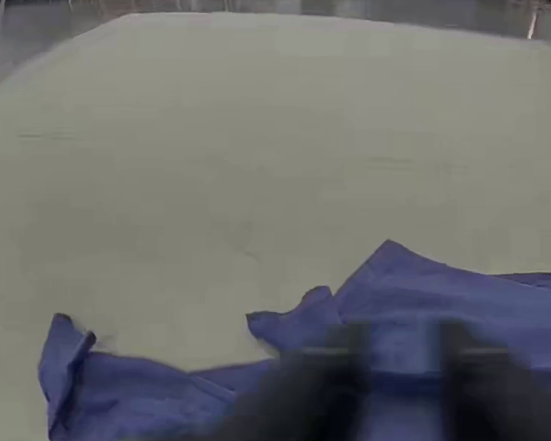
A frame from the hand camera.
1. What's the camera depth reading for the point at (456, 128)? In millimeters, please. Tell me briefly.
The distance from the camera to the point at (456, 128) is 611 mm.
2. I'd like the distance from the camera to the point at (384, 9). In millimeters, please. Tell me briefly.
The camera sees the point at (384, 9) at a depth of 3682 mm.
3. How far does the point at (171, 43) lie from the point of view of this shot? In millimeters, please. Tell me briefly.
Relative to the camera, the point at (171, 43) sits at a depth of 1025 mm.
